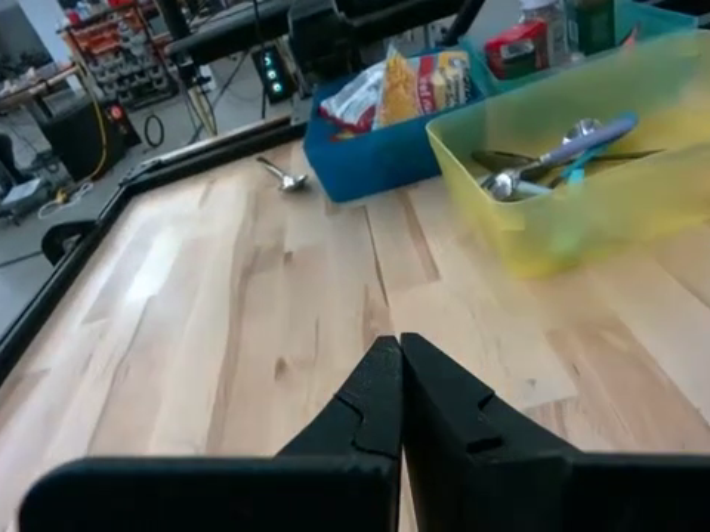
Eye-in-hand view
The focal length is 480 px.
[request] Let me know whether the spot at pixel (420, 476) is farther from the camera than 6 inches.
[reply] Nope
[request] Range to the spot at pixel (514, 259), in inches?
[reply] About 12.8 inches
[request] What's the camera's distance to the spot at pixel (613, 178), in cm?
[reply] About 29.4 centimetres
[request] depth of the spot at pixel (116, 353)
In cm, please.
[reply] About 41.1 centimetres
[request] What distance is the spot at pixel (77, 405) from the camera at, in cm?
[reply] About 36.8 centimetres
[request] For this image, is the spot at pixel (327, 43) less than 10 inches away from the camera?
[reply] Nope
